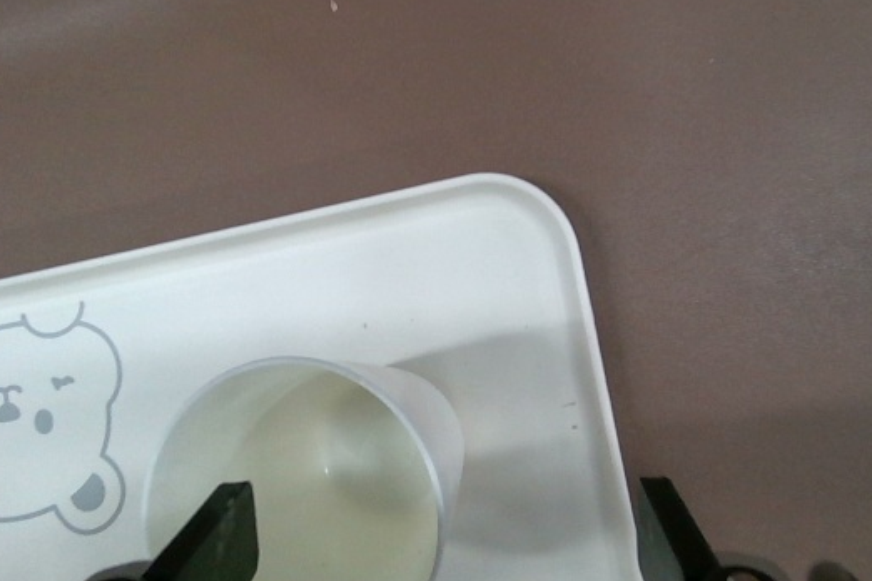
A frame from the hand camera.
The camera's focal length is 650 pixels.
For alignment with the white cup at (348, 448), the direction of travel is left.
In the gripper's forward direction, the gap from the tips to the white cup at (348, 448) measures 0.072 m.
